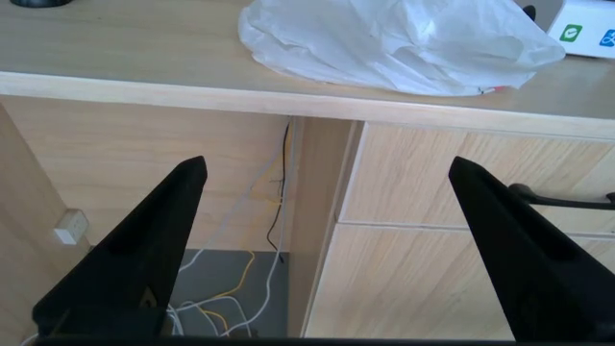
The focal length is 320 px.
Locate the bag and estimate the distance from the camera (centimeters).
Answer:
(394, 43), 21.2 centimeters

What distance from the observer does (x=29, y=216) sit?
850 millimetres

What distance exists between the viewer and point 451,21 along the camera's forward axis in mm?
219

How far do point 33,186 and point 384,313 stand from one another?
970 mm

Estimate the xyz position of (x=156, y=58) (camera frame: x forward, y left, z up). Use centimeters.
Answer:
(26.0, 12.8, 9.9)

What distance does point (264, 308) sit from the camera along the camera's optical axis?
3.454 feet

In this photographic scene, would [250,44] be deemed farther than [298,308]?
No

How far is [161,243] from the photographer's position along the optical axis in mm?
83

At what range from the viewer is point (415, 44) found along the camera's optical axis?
0.208 metres

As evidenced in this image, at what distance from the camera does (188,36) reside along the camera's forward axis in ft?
0.984

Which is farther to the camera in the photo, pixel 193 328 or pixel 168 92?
pixel 193 328

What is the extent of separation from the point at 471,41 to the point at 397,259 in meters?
0.262

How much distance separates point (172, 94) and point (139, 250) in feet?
0.596

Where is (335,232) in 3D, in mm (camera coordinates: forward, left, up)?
(361, -31, -64)

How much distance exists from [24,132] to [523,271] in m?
1.080

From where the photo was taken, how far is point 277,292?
1.089 meters

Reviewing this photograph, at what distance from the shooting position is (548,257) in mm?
81

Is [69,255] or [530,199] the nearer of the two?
[530,199]
